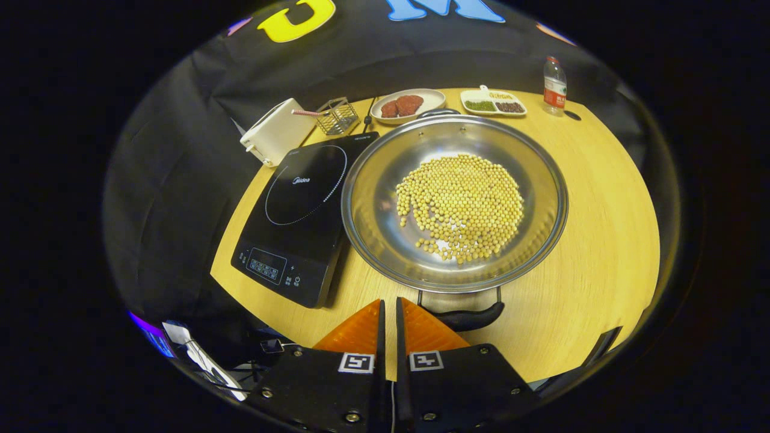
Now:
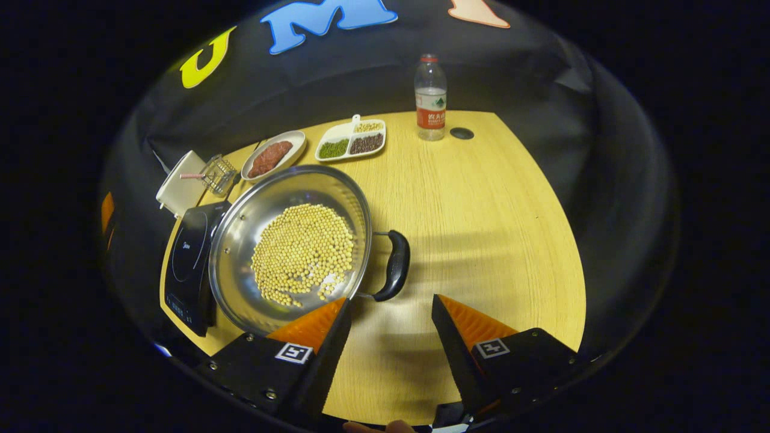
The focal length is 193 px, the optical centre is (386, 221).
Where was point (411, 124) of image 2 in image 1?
[535, 101]
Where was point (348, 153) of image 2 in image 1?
[498, 110]
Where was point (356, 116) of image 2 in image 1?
[483, 87]
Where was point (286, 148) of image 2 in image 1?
[419, 101]
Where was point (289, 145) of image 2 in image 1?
[420, 99]
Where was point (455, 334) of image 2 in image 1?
on the gripper
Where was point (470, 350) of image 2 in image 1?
on the gripper
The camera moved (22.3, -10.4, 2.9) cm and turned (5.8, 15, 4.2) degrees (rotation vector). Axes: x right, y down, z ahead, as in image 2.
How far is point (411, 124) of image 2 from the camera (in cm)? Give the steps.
In image 1: (535, 101)
Lens distortion: too large to triangulate
Depth ≈ 41.7 cm
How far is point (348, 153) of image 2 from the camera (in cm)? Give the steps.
In image 1: (498, 110)
Lens distortion: too large to triangulate
Depth ≈ 36.6 cm
